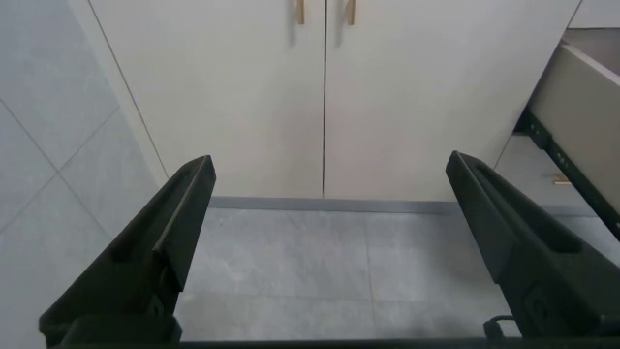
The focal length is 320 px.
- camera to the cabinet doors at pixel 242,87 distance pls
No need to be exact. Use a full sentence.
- Seen from the camera, the cabinet doors at pixel 242,87 lie at a depth of 647 millimeters.
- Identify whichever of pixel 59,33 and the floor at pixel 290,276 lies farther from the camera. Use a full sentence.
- Between pixel 59,33 and the floor at pixel 290,276, the greater distance from the camera belongs to the floor at pixel 290,276.
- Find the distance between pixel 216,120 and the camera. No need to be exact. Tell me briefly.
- Looking through the camera, pixel 216,120 is about 711 millimeters away.
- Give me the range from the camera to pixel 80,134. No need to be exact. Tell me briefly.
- The distance between the lens and pixel 80,134 is 571 millimeters.
